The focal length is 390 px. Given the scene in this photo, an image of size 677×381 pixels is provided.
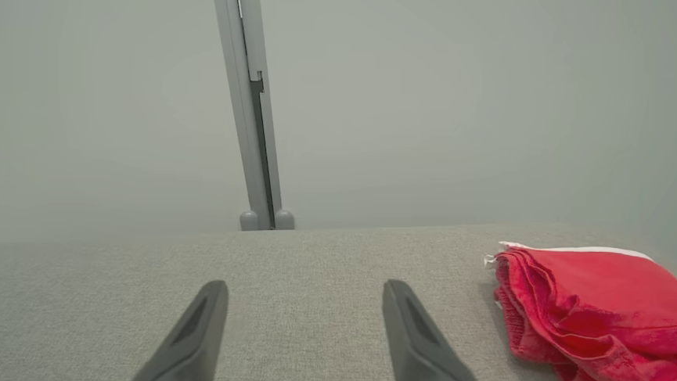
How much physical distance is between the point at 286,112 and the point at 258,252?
14.38 inches

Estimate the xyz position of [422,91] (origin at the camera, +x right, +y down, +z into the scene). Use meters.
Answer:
(0.137, -0.162, 0.700)

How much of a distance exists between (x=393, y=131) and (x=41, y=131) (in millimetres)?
667

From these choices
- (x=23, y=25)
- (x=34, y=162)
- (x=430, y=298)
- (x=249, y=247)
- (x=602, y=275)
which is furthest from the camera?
(x=34, y=162)

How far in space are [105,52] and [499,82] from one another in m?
0.66

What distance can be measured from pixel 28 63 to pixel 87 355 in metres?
0.65

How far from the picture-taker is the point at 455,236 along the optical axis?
1.447 feet

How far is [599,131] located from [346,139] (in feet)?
1.43

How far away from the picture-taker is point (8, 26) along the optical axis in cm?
64.3

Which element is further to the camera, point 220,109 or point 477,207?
point 477,207

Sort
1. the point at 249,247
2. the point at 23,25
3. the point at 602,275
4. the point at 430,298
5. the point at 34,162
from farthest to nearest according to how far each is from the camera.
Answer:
the point at 34,162 → the point at 23,25 → the point at 249,247 → the point at 430,298 → the point at 602,275

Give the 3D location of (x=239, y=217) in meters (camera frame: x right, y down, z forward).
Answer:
(-0.208, 0.055, 0.798)

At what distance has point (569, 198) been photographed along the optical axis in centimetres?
77.9

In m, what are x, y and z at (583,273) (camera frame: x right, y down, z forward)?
(0.169, 0.058, 0.278)

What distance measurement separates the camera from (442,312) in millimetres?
311

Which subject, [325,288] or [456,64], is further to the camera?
[456,64]

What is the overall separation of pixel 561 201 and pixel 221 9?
69.5 centimetres

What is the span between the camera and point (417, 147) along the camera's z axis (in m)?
0.74

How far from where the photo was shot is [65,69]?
0.67 m

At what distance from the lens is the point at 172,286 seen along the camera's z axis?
1.130ft

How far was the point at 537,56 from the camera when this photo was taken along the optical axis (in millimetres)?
680

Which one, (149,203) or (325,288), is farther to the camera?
(149,203)

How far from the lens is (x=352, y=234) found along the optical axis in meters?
0.45
